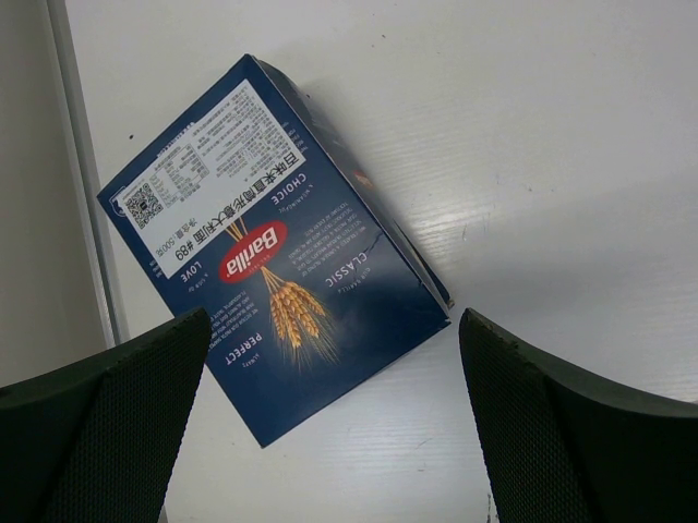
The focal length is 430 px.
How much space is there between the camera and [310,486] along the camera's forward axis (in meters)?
0.33

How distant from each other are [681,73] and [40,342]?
0.50 meters

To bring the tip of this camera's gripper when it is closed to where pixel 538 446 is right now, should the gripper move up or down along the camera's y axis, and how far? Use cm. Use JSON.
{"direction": "down", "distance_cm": 1.9}

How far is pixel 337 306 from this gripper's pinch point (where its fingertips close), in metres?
0.09

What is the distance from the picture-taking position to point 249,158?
0.25m

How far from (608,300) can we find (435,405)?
0.13 meters

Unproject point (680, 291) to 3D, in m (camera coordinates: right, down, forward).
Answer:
(0.202, 0.016, 0.259)

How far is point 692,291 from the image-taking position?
10.12 inches

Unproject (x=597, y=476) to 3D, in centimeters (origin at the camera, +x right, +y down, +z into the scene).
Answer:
(3.8, 3.2, 6.4)

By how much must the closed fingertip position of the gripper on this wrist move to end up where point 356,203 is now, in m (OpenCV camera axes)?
(0.010, -0.050, 0.083)

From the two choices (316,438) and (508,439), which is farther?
(316,438)

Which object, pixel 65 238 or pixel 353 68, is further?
pixel 65 238

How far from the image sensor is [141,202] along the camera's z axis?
26.6 centimetres

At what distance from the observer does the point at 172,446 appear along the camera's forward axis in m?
0.12

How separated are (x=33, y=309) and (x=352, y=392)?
0.911 feet

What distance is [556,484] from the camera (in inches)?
3.02

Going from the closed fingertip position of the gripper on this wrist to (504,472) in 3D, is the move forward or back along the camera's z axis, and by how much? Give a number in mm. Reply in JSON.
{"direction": "back", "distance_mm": 47}

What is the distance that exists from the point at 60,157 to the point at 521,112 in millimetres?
399

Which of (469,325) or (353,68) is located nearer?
(469,325)

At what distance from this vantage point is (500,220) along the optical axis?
0.28m

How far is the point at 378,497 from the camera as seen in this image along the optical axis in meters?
0.32

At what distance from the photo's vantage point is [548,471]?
0.08 meters

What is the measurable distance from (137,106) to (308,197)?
0.692 ft

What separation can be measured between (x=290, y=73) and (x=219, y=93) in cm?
8.1

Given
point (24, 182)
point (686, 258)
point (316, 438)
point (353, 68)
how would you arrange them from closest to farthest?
point (686, 258)
point (353, 68)
point (316, 438)
point (24, 182)

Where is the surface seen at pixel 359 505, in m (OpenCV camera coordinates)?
(0.008, 0.180, 0.319)

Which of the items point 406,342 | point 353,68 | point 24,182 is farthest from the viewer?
point 24,182
